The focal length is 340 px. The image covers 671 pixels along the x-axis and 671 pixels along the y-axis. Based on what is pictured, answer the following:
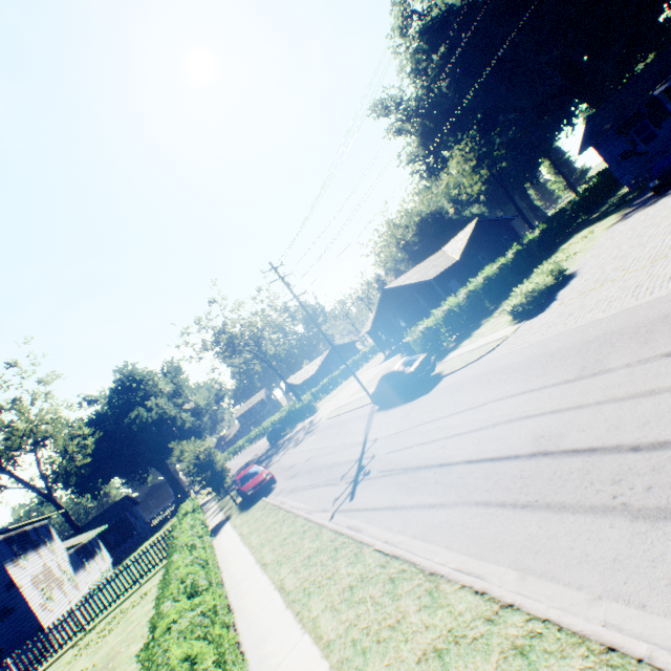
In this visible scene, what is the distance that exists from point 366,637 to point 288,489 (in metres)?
12.8

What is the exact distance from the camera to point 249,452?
6072 cm

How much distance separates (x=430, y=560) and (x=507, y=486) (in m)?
1.93

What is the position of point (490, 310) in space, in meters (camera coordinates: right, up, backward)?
(11.08, 1.76, -24.03)

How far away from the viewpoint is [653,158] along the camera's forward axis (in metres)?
23.4

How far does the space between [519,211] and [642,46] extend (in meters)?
24.1

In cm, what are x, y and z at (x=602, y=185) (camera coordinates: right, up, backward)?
(3166, 1785, -3981)

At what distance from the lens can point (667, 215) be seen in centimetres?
1524

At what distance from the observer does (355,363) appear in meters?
62.4

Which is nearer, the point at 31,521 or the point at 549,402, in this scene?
the point at 549,402

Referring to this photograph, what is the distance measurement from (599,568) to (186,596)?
7.48m

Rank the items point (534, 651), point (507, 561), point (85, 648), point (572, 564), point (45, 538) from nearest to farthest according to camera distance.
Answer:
point (534, 651) < point (572, 564) < point (507, 561) < point (85, 648) < point (45, 538)

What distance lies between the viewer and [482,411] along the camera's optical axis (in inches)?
386

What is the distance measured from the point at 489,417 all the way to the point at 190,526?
13567 millimetres

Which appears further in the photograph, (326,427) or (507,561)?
(326,427)

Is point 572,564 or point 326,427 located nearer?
point 572,564

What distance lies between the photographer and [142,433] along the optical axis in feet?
189

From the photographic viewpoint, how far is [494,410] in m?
9.36

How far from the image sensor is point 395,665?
14.5ft

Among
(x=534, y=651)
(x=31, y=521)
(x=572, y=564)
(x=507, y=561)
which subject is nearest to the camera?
(x=534, y=651)

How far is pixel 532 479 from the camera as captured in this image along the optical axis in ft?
19.5

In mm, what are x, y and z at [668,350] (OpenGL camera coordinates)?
(6523, -298, -6574)

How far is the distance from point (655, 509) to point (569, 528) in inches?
40.2
